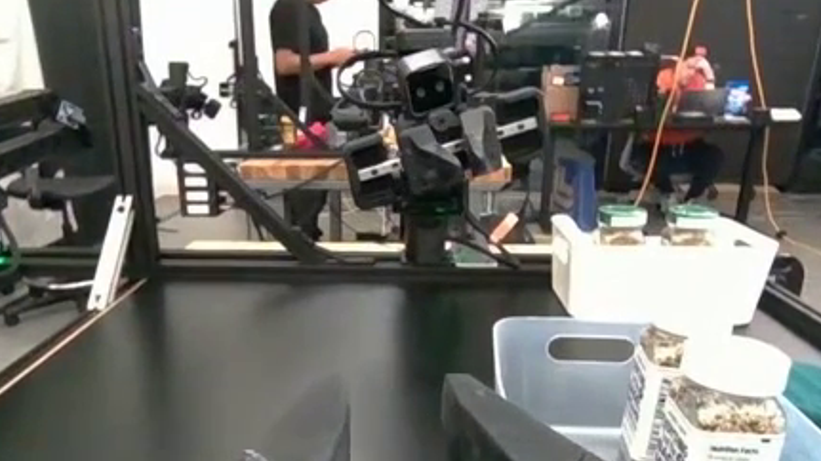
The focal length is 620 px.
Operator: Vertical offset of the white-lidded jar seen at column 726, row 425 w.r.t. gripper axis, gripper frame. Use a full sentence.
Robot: From the hand camera's perspective, the white-lidded jar seen at column 726, row 425 is offset from the gripper centerline by 98 mm down.
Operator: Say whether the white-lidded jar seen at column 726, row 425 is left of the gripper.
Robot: No
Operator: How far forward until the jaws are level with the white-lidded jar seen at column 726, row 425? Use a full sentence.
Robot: To be level with the white-lidded jar seen at column 726, row 425, the gripper must still advance 151 mm.
